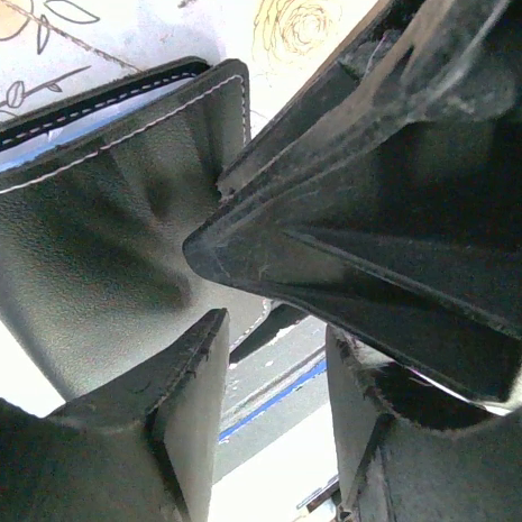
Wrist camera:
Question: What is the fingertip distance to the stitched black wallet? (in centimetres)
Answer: The distance separating the stitched black wallet from the fingertips is 7 cm.

